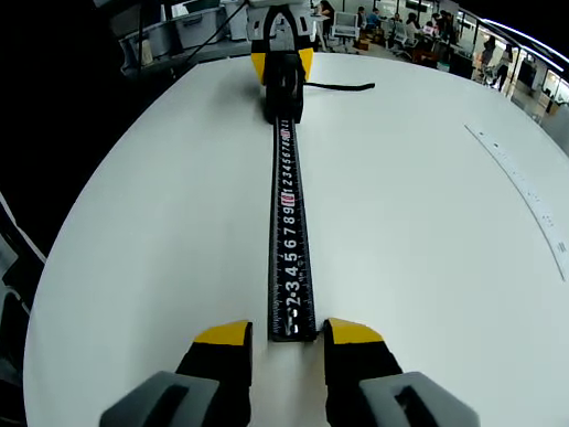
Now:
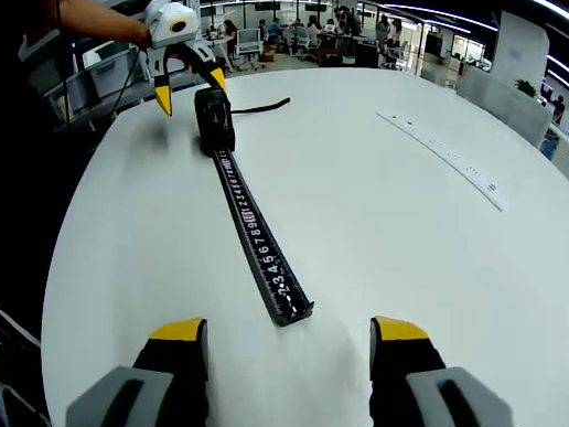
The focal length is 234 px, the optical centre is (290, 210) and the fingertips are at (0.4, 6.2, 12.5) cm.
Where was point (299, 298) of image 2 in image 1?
[306, 319]
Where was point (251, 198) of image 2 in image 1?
[299, 179]
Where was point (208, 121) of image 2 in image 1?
[276, 85]
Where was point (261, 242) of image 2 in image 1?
[291, 233]
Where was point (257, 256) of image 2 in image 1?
[279, 250]
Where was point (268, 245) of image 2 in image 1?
[297, 240]
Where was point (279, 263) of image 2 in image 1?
[301, 266]
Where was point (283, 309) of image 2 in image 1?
[282, 325]
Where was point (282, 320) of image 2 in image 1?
[276, 337]
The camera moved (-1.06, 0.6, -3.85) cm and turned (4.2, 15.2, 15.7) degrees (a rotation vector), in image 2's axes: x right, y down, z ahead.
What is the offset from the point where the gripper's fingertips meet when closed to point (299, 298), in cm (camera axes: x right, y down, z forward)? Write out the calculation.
Same point in image 1: (306, 319)
Lens distortion: small
With the camera's turn undone = (306, 319) rotated by (-4.2, -15.2, -15.7) degrees = (276, 340)
Shift in y = 340 - 298 = 42 px
Pixels from centre = 340 - 210 = 130 px
Depth = (focal length * move down - pixels from centre * move ahead) / shift = (234 * 0.6 - 130 * (-3.85)) / 42 = (140.4 - (-500.5)) / 42 = 640.9 / 42 = 15.3 cm
Right of the camera ~ 0.6 cm
Down from the camera ~ 6.0 cm
Offset = (right, down, depth) - fingertips = (0.6, 6.0, 15.3) - (0.4, 6.2, 12.5) = (0.2, -0.2, 2.8) cm
Would closing now pinch that exact spot? no
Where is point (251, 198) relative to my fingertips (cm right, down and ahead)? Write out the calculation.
Same point in image 1: (299, 179)
Lens distortion: small
With the camera's turn undone = (299, 179) rotated by (-4.2, -15.2, -15.7) degrees = (230, 203)
Shift in x = 230 - 251 = -21 px
Pixels from centre = 230 - 290 = -60 px
Depth = (focal length * move right - pixels from centre * move ahead) / shift = (234 * (-1.06) - (-60) * (-3.85)) / (-21) = (-248.04 - 231) / (-21) = -479.04 / (-21) = 22.8 cm
Right of the camera = (x - centre x) * depth / focal length = (251 - 290) * 22.8 / 234 = -3.8 cm
Down from the camera = (y - centre y) * depth / focal length = (198 - 210) * 22.8 / 234 = -1.2 cm
Offset = (right, down, depth) - fingertips = (-3.8, -1.2, 22.8) - (0.4, 6.2, 12.5) = (-4.2, -7.4, 10.3) cm
Would closing now pinch that exact spot? no
